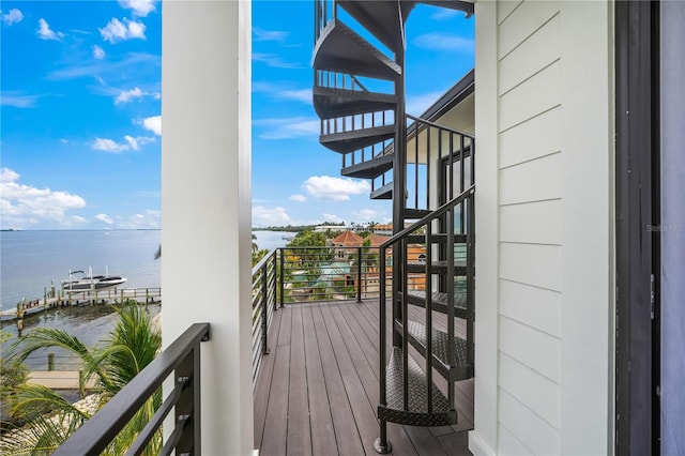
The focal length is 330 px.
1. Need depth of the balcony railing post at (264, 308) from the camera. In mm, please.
3627
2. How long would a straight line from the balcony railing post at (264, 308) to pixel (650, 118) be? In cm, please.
337.9
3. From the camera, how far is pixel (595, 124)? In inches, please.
58.4
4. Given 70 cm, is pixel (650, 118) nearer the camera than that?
no
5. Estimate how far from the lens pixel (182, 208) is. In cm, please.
171.7
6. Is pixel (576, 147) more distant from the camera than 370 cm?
no
